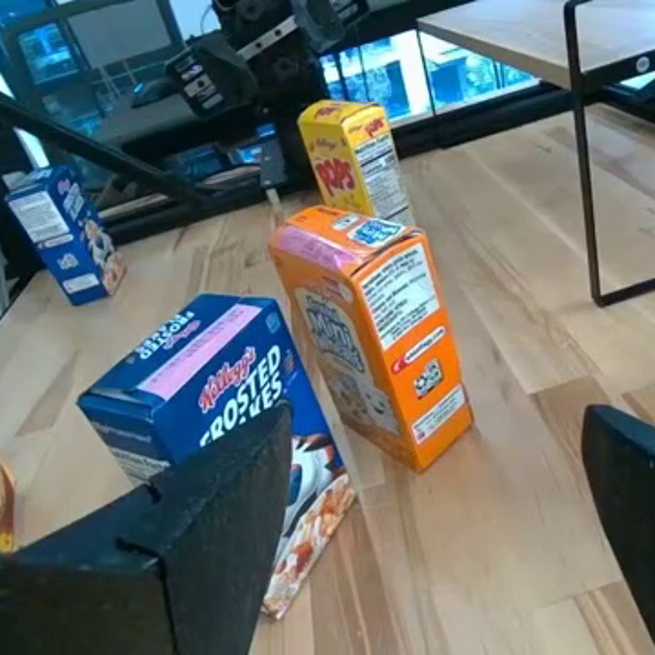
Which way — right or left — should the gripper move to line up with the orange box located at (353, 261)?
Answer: Left
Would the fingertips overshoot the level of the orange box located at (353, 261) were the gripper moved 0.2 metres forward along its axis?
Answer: Yes
